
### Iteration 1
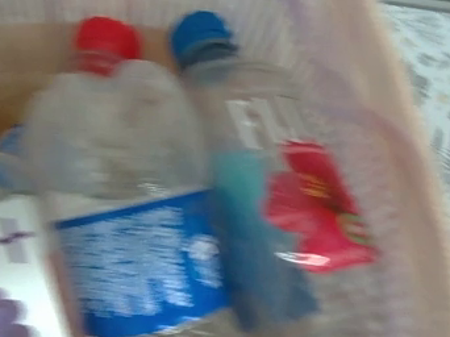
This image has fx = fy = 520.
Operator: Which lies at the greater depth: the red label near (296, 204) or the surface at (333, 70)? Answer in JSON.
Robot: {"result": "surface at (333, 70)"}

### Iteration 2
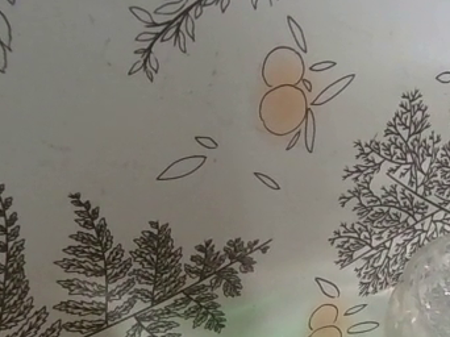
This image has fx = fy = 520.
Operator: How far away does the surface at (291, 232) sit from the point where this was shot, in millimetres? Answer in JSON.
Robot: {"result_mm": 107}
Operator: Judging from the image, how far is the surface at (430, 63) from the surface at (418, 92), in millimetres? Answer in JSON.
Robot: {"result_mm": 7}
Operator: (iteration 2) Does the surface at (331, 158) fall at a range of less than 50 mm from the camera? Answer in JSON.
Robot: {"result": false}
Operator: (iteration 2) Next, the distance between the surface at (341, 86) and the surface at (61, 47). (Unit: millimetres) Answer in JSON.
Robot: {"result_mm": 52}
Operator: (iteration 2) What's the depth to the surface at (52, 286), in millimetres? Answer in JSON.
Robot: {"result_mm": 89}
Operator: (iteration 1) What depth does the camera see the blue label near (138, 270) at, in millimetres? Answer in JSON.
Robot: {"result_mm": 166}
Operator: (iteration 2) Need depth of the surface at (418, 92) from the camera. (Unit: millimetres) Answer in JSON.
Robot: {"result_mm": 111}
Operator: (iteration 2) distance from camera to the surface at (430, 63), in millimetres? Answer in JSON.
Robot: {"result_mm": 110}
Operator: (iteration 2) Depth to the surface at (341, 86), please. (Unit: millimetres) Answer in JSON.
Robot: {"result_mm": 102}
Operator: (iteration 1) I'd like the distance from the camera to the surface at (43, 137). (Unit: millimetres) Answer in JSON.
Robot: {"result_mm": 179}
